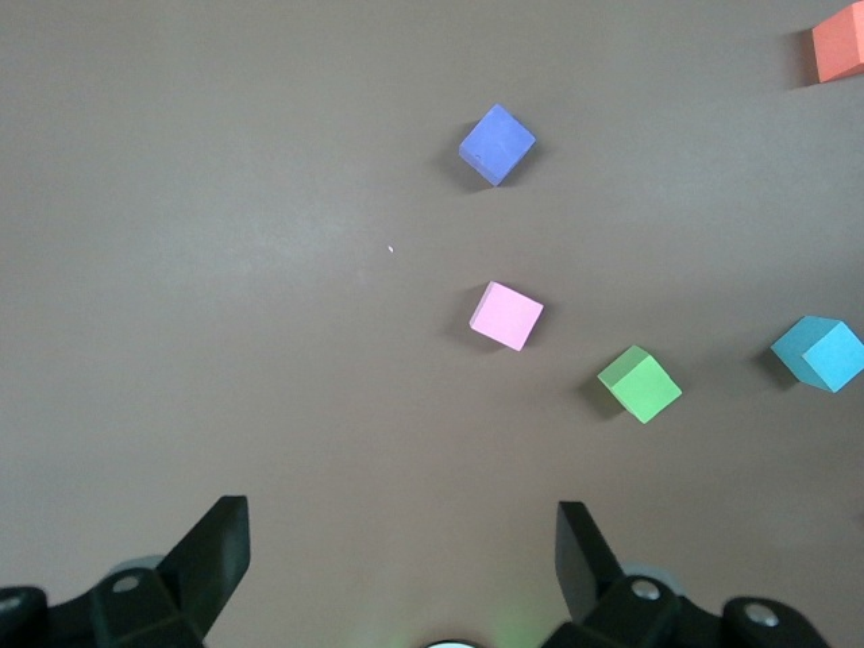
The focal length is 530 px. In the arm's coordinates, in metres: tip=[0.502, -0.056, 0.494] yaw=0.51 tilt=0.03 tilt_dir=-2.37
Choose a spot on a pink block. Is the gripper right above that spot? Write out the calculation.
Pink block: at (505, 316)
Where the gripper would land: (439, 341)
Gap right in the image ≈ 0.078 m
Gap up in the image ≈ 0.034 m
Image right, in the arm's axes = (cos(yaw), sin(yaw)) = (cos(0.51), sin(0.51)) = (0.873, 0.488)
Image up, in the arm's axes = (-sin(yaw), cos(yaw)) = (-0.488, 0.873)
Move = gap right × image right + gap up × image up = 0.078 × (0.873, 0.488) + 0.034 × (-0.488, 0.873) = (0.052, 0.068) m
New position = tip + move = (0.502, -0.056) + (0.052, 0.068) = (0.554, 0.012) m
Distance to move = √(0.052² + 0.068²) = 0.086 m
Lined up (within 0.02 m)? 0.086 ≥ 0.02, so no
